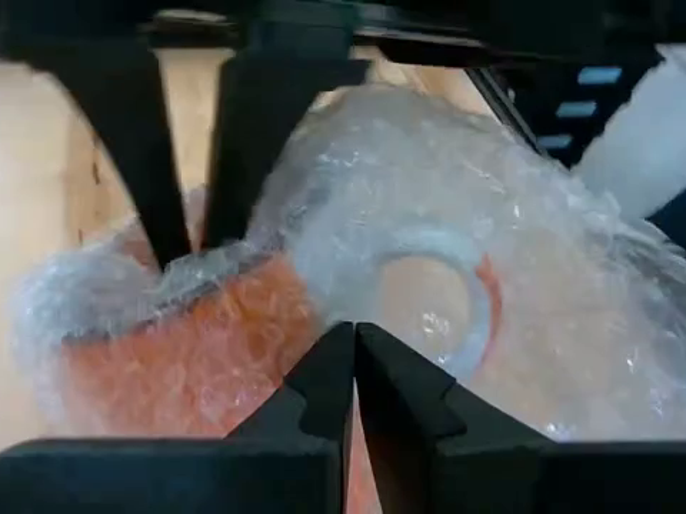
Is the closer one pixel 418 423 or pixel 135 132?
pixel 418 423

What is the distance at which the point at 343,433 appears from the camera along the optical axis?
0.061 meters

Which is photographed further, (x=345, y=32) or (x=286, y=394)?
(x=345, y=32)

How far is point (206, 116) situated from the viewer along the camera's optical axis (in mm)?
320

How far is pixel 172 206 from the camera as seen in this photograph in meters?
0.114

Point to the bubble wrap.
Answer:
[565, 299]

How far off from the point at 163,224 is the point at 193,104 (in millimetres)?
241

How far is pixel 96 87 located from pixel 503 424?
0.095 meters

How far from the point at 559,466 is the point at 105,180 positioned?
0.285 meters

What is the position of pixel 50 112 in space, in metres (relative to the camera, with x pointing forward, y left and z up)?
(0.291, 0.193, 0.096)

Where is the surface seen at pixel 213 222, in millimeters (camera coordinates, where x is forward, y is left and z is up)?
(122, 35, 9)

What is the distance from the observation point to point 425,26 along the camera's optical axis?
115mm

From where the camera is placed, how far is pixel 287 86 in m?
0.108

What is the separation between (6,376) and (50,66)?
0.545 feet

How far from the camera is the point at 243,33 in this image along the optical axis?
4.08 inches

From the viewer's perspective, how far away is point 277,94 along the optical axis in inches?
4.28

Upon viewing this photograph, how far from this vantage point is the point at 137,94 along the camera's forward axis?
3.71 inches

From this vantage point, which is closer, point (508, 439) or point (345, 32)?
point (508, 439)
